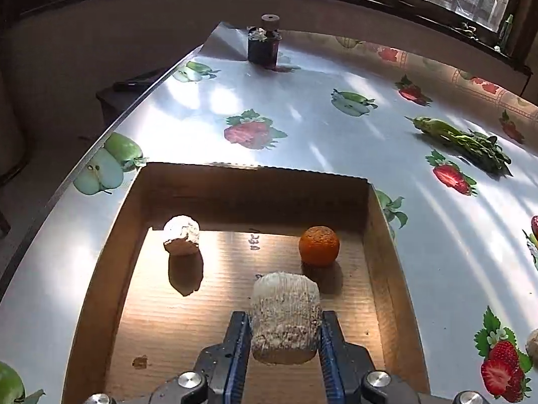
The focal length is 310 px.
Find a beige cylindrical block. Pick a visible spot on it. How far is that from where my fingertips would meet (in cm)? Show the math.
Where the fingertips would meet: at (283, 319), depth ≈ 13.1 cm
Beige cylindrical block: at (286, 312), depth ≈ 10.7 cm
Ahead = object depth − fingertip depth = 10.7 − 13.1 = -2.4 cm
Right of the fingertips ≈ 0.1 cm
Down from the fingertips ≈ -0.9 cm
Distance = √(ahead² + right² + down²) = √((-2.4)² + 0.1² + (-0.9)²) = 2.6 cm
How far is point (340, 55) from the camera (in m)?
0.533
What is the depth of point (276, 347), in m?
0.103
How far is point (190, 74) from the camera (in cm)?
42.0
